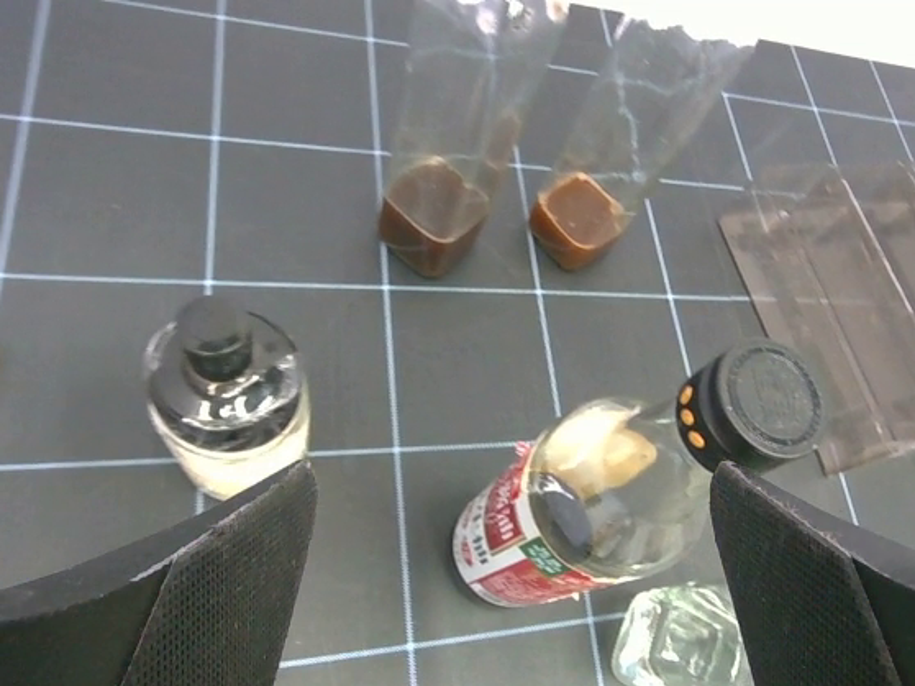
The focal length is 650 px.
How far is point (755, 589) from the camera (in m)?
0.122
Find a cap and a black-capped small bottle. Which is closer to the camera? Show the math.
Cap: at (751, 406), depth ≈ 15.0 cm
Black-capped small bottle: at (227, 393), depth ≈ 24.4 cm
Comparison: 15.0 < 24.4
Closer: cap
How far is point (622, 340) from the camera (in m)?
0.451
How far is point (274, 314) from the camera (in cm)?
38.3
